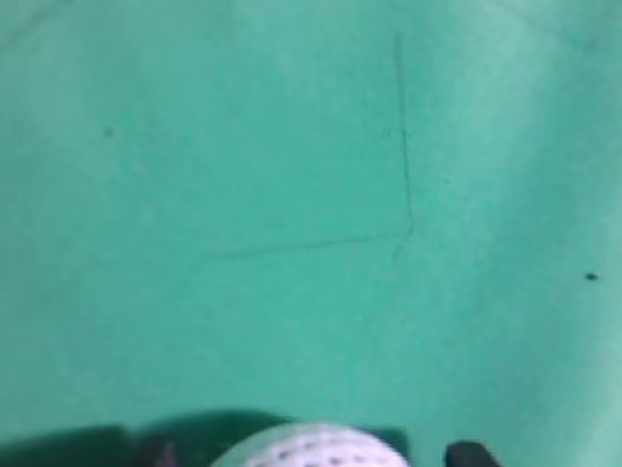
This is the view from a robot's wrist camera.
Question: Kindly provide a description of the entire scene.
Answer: A green surface fills most of the view, bearing faint dark lines, two of which meet at a corner, along with a few small dark specks. At the bottom edge, a pale rounded object with a pattern of dark dots is partly visible, with dark shapes to either side of it. The image is somewhat blurry, and lighter patches appear on the surface.

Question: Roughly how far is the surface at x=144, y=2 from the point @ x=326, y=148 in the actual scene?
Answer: 1.3 inches

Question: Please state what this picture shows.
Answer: The picture shows a smooth green surface marked with thin dark lines and small specks, with a pale, dotted, rounded object partly visible at the bottom edge.

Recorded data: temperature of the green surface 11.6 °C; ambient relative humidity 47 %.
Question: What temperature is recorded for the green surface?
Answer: 11.6 °C

